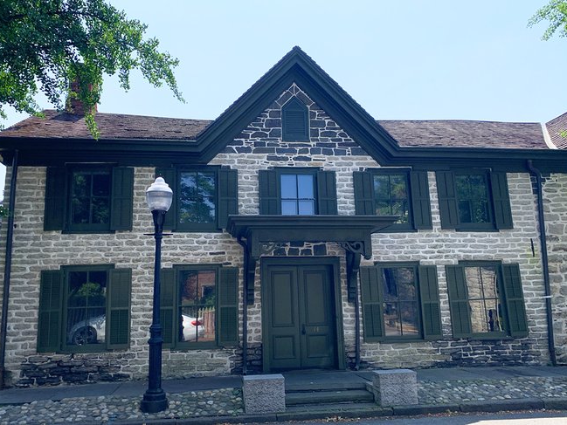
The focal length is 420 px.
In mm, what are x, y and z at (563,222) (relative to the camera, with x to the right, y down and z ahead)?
(6977, 238, 10474)

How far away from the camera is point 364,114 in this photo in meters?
10.3

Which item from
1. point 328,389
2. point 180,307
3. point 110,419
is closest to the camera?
point 110,419

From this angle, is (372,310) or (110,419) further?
(372,310)

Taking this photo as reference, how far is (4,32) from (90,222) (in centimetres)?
398

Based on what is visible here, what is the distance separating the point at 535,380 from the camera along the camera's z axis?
822 centimetres

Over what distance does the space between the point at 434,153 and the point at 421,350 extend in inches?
186

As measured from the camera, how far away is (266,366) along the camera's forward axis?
898 cm

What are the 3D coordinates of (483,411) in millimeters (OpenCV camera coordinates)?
(3308, 3293, 6927)

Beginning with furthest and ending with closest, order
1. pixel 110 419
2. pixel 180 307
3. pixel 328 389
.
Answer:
1. pixel 180 307
2. pixel 328 389
3. pixel 110 419

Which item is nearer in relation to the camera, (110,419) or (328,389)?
(110,419)

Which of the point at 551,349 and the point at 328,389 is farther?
the point at 551,349

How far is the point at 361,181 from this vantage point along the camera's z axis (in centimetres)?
1014

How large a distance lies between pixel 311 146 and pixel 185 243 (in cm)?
380

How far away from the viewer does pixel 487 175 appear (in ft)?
35.2

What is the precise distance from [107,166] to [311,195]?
4.79 meters

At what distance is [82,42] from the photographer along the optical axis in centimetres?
833

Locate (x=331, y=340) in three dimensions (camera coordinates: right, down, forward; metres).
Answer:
(1.09, 2.91, 9.46)

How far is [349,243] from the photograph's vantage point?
28.9 ft

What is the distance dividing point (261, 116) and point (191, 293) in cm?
452

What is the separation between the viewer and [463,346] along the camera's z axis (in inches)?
382

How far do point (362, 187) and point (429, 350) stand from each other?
4083 millimetres

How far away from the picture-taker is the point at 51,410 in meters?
6.74
